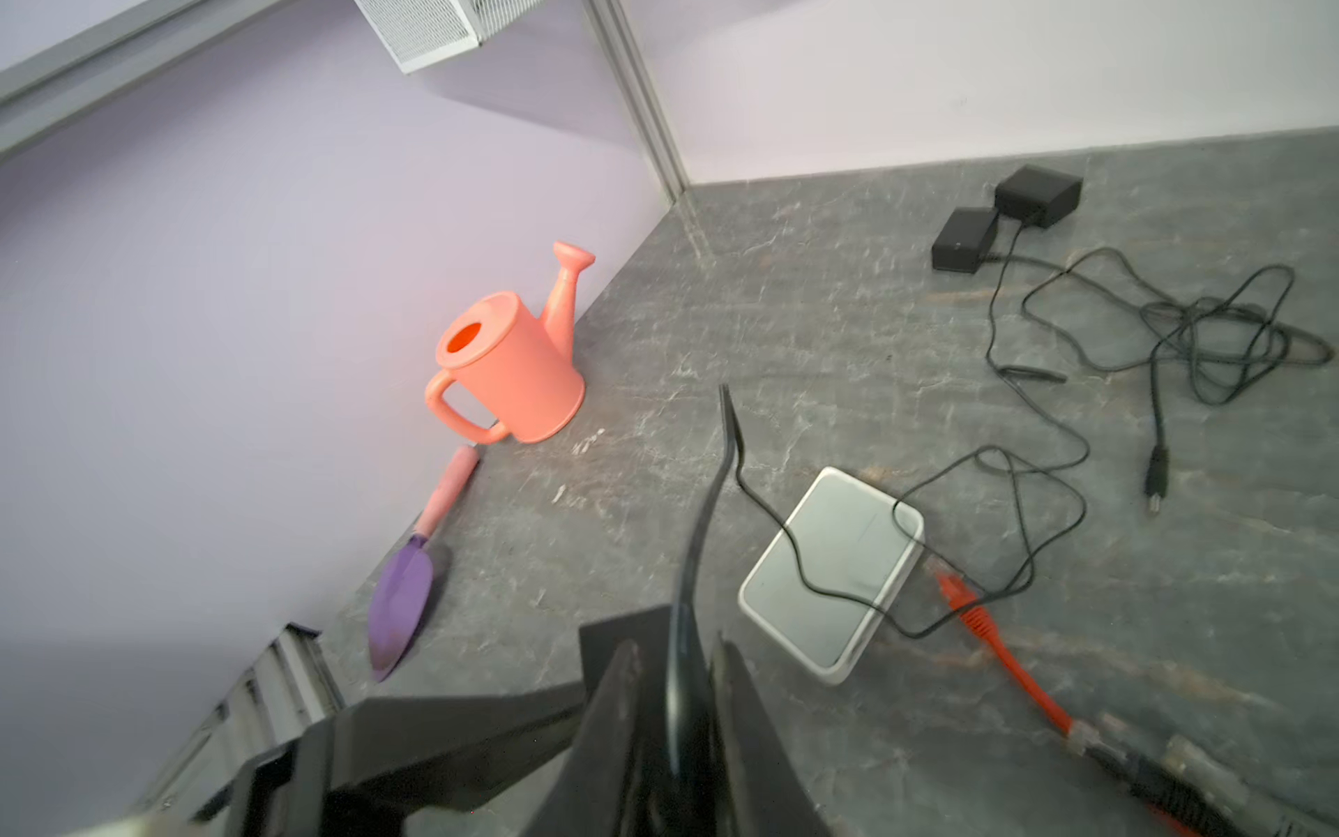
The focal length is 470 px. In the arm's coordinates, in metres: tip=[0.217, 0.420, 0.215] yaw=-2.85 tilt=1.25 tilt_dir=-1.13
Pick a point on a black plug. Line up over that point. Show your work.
Black plug: at (689, 653)
Spot straight below the gripper: (671, 670)
Offset right in the picture ≈ 0.007 m
Offset up in the picture ≈ 0.000 m
Picture right, in the arm's axes = (cos(yaw), sin(yaw)) = (cos(-2.85), sin(-2.85)) = (-0.958, -0.287)
Picture up, in the arm's axes = (-sin(yaw), cos(yaw)) = (0.287, -0.958)
Move = offset right × picture right + offset up × picture up = 0.007 × (-0.958, -0.287) + 0.000 × (0.287, -0.958) = (-0.007, -0.002) m
New position = tip + move = (0.217, 0.420) + (-0.007, -0.002) = (0.210, 0.418) m
Distance to move = √((-0.007)² + (-0.002)²) = 0.007 m
Lined up before the move (within 0.02 m)? 0.007 < 0.02, so yes
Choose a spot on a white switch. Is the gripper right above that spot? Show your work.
White switch: at (834, 572)
Spot straight below the gripper: (671, 670)
Offset right in the picture ≈ 0.020 m
Offset up in the picture ≈ 0.091 m
Picture right, in the arm's axes = (cos(yaw), sin(yaw)) = (cos(-2.85), sin(-2.85)) = (-0.958, -0.287)
Picture up, in the arm's axes = (-sin(yaw), cos(yaw)) = (0.287, -0.958)
Move = offset right × picture right + offset up × picture up = 0.020 × (-0.958, -0.287) + 0.091 × (0.287, -0.958) = (0.007, -0.093) m
New position = tip + move = (0.217, 0.420) + (0.007, -0.093) = (0.224, 0.327) m
Distance to move = √(0.007² + (-0.093)²) = 0.093 m
Lined up (within 0.02 m)? 0.093 ≥ 0.02, so no
